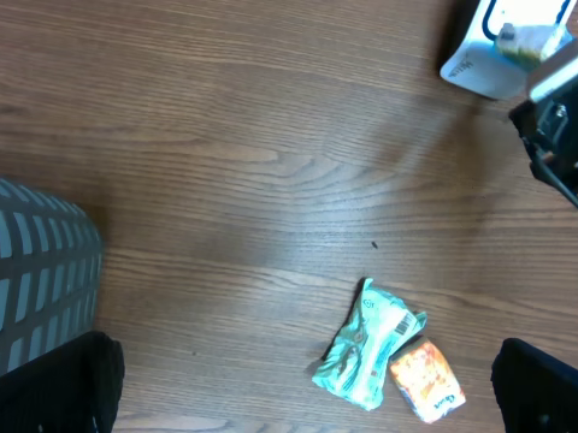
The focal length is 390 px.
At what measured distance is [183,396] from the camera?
402 millimetres

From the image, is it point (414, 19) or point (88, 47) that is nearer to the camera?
point (88, 47)

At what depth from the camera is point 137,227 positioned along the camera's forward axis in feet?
1.31

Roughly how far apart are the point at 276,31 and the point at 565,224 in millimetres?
396

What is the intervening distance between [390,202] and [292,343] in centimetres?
18.4

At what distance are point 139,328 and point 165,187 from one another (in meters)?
0.15

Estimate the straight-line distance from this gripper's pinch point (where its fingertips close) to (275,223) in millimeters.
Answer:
318

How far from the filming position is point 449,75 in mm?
416

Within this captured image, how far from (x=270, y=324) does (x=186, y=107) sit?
240 mm

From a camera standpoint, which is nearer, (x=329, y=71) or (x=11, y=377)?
(x=11, y=377)

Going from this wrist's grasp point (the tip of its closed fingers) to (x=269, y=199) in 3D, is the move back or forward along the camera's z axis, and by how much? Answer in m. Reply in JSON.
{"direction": "forward", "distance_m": 0.316}

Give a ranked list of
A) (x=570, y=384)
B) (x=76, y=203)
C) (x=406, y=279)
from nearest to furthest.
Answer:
(x=570, y=384) → (x=76, y=203) → (x=406, y=279)

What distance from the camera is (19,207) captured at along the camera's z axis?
223 mm

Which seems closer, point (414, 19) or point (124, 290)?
point (124, 290)

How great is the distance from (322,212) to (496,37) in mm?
239

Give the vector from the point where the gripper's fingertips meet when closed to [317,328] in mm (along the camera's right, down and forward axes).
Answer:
(27, 85, 319)

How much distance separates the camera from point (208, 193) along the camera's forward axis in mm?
406

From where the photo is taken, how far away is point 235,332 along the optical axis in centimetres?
40.7

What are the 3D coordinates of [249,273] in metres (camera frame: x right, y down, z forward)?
(-0.040, 0.059, 0.408)

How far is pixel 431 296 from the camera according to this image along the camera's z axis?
0.43m

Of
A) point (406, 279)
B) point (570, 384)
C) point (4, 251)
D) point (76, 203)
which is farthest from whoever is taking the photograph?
point (406, 279)

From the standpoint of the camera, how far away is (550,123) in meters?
0.24

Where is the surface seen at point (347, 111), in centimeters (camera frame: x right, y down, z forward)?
(6.3, -11.3, 42.0)

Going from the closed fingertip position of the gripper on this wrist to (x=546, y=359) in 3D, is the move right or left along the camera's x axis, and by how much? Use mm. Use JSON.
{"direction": "right", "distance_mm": 50}

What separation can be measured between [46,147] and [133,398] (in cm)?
26.5

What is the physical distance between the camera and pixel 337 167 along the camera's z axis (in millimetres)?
418

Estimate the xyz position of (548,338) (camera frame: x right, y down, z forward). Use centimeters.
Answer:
(30.2, 14.2, 43.8)
